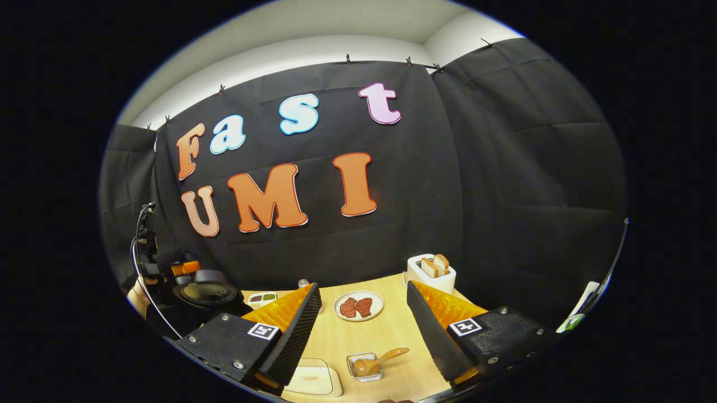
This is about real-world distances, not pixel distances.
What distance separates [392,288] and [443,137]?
2.889ft

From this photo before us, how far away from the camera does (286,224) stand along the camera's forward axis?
0.764 meters

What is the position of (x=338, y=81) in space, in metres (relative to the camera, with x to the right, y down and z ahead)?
(-0.115, -0.708, 0.697)

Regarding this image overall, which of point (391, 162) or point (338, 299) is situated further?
point (391, 162)

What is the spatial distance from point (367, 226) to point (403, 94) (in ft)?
2.614

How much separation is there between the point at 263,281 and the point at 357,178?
79.8 centimetres

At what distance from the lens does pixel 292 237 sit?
0.782 m

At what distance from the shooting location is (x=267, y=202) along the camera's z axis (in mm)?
731

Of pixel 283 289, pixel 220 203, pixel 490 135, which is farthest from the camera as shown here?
pixel 283 289

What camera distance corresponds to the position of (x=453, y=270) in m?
0.510

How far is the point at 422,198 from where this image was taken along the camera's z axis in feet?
2.763

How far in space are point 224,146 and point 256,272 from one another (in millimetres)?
764

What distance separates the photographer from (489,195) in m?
0.699

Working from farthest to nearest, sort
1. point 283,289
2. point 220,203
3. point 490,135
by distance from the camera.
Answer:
point 283,289
point 220,203
point 490,135

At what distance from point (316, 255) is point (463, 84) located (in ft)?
4.261

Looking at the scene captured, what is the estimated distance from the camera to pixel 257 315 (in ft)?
0.256

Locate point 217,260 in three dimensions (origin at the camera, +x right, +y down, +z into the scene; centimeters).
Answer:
(-83.3, 36.2, 74.3)

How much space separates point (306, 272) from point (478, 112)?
4.167ft

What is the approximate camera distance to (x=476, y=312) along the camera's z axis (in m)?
0.076

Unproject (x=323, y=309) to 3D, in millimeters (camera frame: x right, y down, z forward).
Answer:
(-156, 484, 612)

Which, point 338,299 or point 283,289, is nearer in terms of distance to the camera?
point 338,299

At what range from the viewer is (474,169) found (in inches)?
30.01

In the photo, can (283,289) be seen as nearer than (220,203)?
No
